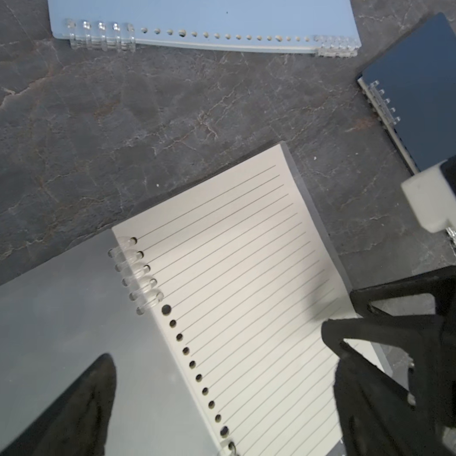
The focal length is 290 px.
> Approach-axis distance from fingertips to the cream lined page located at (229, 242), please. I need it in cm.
11.8 centimeters
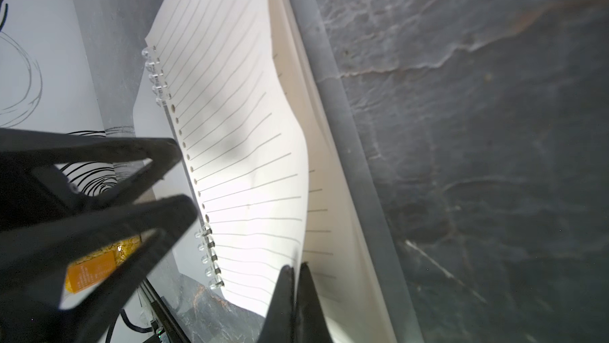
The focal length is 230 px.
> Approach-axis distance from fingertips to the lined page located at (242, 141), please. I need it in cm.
4.4 centimeters
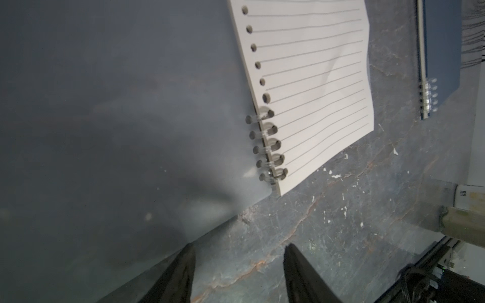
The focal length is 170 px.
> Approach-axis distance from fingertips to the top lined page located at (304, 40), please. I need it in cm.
9.0 centimeters
